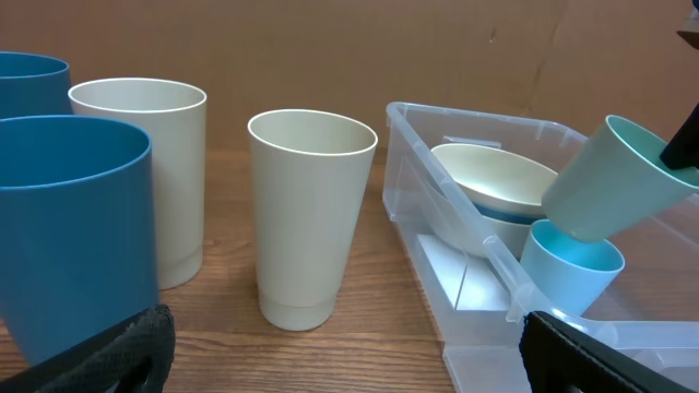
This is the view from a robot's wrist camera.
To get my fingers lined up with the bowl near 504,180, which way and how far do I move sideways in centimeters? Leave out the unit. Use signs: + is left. -21.0
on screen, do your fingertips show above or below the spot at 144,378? above
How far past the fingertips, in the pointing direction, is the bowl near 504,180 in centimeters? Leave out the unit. 37.7
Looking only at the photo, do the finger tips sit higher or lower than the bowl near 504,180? lower
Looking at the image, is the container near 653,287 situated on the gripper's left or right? right
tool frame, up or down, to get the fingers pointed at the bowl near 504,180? down
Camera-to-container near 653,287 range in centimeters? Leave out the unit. 37.6
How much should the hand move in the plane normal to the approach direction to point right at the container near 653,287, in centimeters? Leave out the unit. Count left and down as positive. -32.5, 18.0
